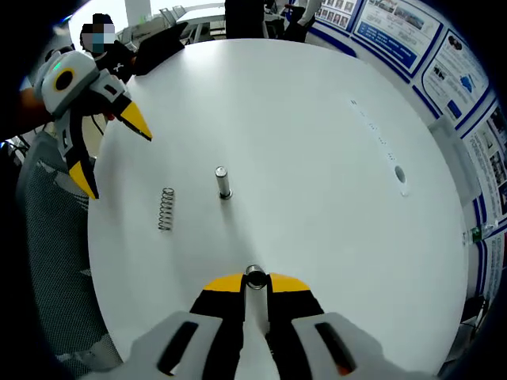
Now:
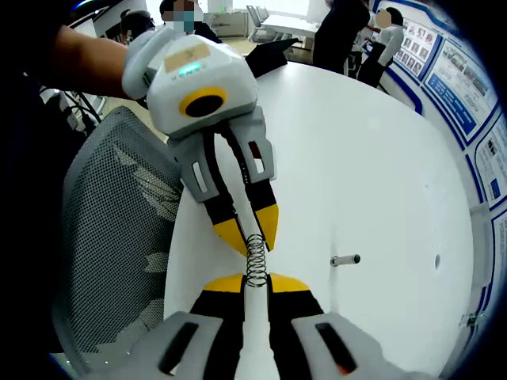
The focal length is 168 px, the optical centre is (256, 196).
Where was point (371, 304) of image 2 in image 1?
[309, 243]
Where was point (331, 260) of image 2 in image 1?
[223, 197]
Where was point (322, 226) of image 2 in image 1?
[204, 165]
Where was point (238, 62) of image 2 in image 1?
moved
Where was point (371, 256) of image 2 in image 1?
[283, 182]
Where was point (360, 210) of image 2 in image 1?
[254, 138]
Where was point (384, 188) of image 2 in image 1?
[288, 112]
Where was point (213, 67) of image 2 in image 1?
moved
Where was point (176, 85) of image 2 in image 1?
moved
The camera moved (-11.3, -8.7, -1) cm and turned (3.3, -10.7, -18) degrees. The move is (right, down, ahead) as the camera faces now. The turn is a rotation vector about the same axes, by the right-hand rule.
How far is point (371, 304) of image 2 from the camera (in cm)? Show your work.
Match in image 1: (309, 243)
Lens distortion: too large to triangulate
Estimated depth ≈ 18.3 cm
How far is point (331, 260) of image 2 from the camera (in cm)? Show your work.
Match in image 1: (223, 197)
Lens distortion: too large to triangulate
Estimated depth ≈ 21.5 cm
